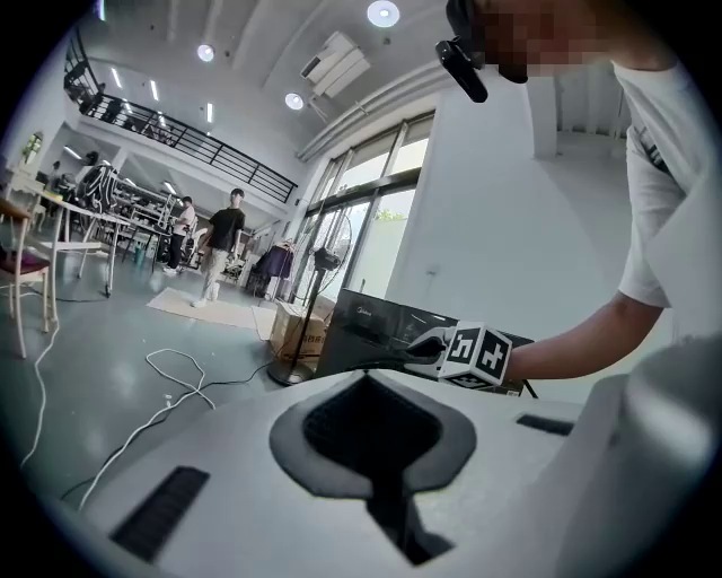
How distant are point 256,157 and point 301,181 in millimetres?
1590

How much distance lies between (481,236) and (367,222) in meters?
1.689

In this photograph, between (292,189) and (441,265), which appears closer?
(441,265)

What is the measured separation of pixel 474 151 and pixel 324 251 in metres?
1.775

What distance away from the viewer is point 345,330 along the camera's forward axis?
515 mm

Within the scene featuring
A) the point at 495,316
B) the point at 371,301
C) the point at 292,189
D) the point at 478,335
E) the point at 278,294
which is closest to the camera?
the point at 478,335

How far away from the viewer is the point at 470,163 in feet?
4.138

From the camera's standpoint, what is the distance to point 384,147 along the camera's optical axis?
2.933 meters

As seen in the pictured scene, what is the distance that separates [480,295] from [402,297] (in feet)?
2.045

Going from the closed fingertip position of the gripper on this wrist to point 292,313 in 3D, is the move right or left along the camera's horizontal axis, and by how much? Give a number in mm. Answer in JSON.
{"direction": "left", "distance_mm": 667}

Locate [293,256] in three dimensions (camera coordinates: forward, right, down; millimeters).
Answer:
(3687, -1554, -699)

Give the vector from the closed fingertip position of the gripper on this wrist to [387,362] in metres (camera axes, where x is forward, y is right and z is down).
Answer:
(0.335, 0.061, 0.154)

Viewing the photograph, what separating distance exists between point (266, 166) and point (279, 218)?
1.699m

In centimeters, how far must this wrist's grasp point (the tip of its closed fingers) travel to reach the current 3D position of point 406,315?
36.3

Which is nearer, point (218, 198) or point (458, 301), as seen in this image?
point (458, 301)

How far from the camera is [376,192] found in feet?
8.086

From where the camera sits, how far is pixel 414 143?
92.40 inches

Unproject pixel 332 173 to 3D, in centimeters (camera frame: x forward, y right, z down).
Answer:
(417.1, -83.4, -316.3)

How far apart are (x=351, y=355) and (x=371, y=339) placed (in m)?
0.082

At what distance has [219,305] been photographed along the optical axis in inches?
86.28

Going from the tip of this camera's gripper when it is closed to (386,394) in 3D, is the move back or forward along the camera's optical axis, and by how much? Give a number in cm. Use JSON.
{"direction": "back", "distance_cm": 2.4}

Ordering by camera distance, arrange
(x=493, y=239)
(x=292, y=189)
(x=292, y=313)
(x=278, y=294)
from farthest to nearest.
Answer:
(x=292, y=189) > (x=278, y=294) > (x=292, y=313) > (x=493, y=239)

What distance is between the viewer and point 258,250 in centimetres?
461.8

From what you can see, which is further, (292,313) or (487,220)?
(292,313)

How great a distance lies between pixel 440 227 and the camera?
136.5 centimetres

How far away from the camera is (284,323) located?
1.528 m

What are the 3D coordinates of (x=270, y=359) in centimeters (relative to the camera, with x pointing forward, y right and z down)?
(140.8, -85.8, 67.0)
